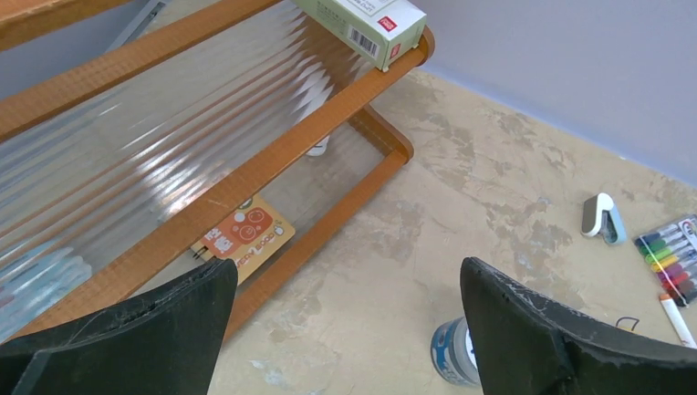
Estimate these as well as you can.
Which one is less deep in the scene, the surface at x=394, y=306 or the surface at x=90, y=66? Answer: the surface at x=90, y=66
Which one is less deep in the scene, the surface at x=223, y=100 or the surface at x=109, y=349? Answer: the surface at x=109, y=349
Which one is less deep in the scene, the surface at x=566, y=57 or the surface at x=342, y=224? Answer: the surface at x=342, y=224
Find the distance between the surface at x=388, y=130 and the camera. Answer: 46.1 cm
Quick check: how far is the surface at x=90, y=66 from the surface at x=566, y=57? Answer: 52.1 cm
